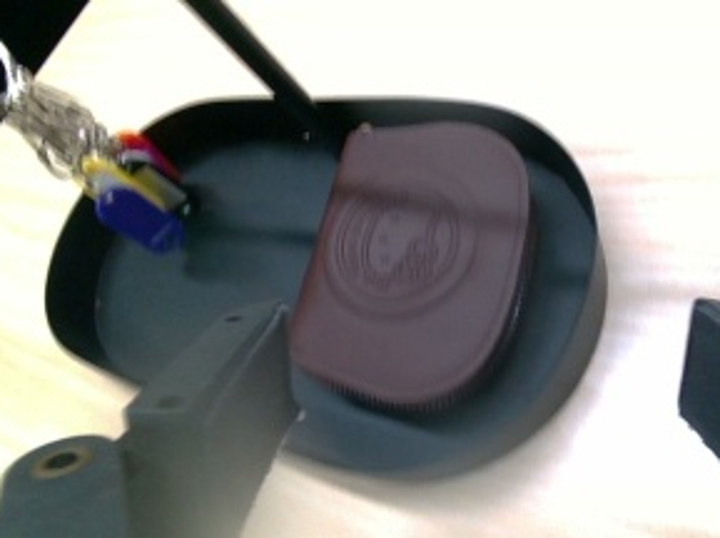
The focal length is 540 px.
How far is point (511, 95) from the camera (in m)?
0.252
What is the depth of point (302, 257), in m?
0.260
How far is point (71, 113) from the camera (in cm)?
25.1
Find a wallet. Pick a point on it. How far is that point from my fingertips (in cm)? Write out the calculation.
Where the fingertips would meet: pixel (480, 330), depth: about 11.2 cm
Wallet: pixel (417, 257), depth: about 19.9 cm
Ahead = object depth - fingertip depth = 19.9 - 11.2 = 8.7 cm
Right of the fingertips: about -1.6 cm
Down from the fingertips: about -2.1 cm
Distance = sqrt(ahead^2 + right^2 + down^2) = sqrt(8.7^2 + (-1.6)^2 + (-2.1)^2) = 9.1 cm
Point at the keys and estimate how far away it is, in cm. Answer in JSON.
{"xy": [138, 188], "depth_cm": 26.3}
